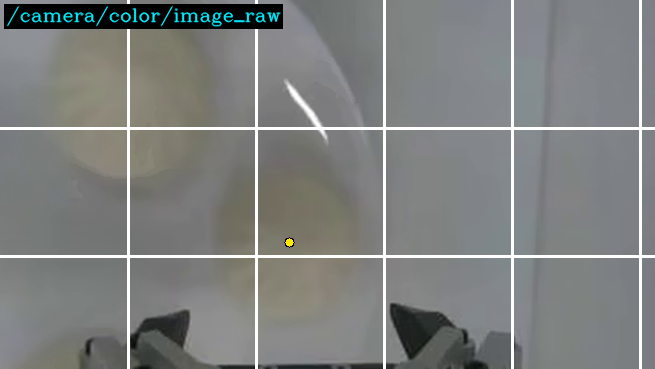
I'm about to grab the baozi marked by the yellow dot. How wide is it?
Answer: 8.3 cm
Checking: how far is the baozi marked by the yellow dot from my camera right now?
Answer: 29.1 cm
